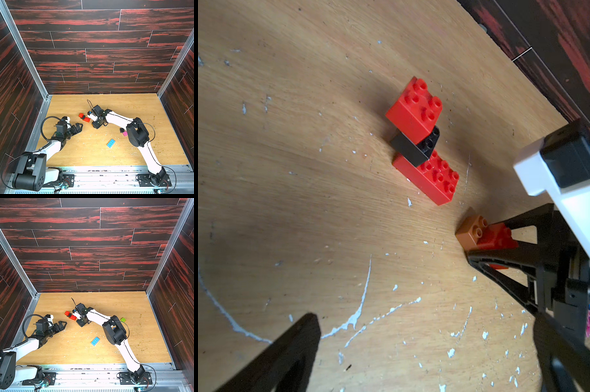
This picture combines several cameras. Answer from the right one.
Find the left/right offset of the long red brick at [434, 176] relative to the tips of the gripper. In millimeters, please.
Roughly 13 millimeters to the right.

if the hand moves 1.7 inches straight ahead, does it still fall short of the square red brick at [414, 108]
yes

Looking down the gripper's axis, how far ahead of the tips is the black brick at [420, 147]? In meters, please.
About 0.12 meters.

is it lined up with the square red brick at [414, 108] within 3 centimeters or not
no

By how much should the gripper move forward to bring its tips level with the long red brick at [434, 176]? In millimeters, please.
130 millimeters or so.

